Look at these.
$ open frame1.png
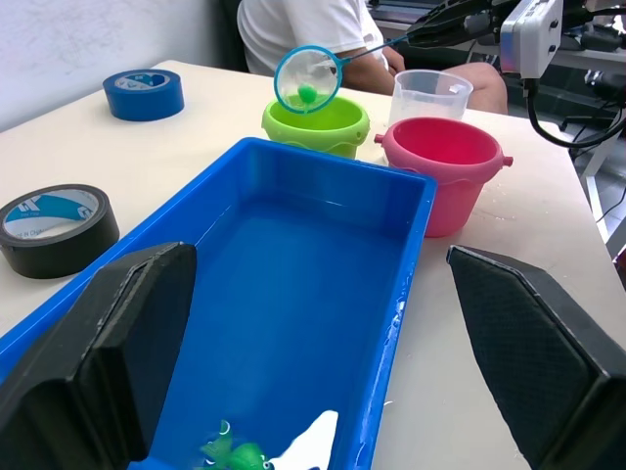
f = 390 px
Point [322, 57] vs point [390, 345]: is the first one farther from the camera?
yes

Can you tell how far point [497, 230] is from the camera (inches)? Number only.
16.7

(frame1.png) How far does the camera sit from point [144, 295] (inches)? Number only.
2.6

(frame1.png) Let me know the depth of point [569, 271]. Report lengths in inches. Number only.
15.0

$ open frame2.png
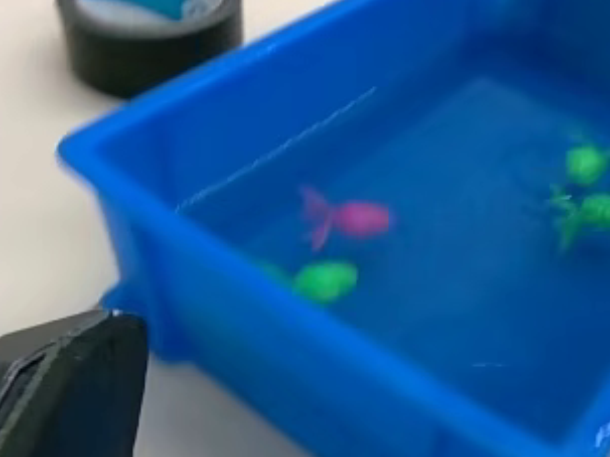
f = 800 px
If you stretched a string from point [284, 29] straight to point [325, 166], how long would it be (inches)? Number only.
2.4

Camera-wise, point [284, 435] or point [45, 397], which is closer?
point [45, 397]

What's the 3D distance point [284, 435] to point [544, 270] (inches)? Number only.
4.7

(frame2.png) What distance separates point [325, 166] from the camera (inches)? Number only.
13.6

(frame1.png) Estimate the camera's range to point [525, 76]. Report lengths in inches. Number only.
10.8

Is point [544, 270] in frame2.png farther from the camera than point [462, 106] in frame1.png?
no

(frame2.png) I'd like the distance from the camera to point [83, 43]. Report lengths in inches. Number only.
16.1

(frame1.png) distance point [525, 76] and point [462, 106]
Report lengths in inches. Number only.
8.3

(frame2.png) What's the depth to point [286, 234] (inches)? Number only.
12.4

